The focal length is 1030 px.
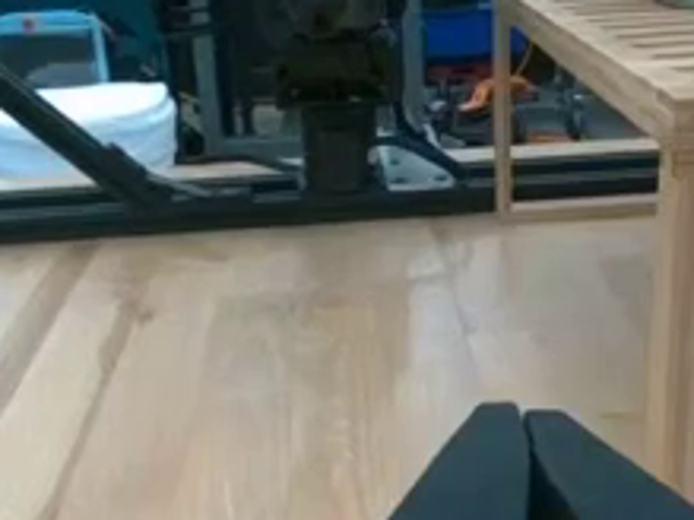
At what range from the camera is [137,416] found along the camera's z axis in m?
0.50

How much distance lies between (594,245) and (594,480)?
24.17 inches

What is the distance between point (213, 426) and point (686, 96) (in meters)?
0.27

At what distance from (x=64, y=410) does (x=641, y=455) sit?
27.6 centimetres

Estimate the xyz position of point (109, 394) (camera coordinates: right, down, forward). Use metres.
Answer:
(-0.117, 0.068, 0.525)

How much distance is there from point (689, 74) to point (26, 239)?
54.1cm

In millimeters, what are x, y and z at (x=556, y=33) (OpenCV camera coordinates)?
(102, -109, 490)

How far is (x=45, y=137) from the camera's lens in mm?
747

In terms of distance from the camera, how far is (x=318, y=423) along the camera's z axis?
48.1 centimetres

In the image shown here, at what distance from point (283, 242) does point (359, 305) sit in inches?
5.43

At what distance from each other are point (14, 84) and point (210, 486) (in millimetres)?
410

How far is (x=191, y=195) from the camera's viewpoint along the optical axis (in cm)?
77.3

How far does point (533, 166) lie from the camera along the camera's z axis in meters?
0.79

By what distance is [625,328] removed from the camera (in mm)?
554

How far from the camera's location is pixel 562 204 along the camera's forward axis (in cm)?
75.8

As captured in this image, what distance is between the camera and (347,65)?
2.325 ft

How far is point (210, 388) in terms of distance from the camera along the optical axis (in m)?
0.52

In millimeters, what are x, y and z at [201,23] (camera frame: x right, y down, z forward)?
(-84, -139, 615)
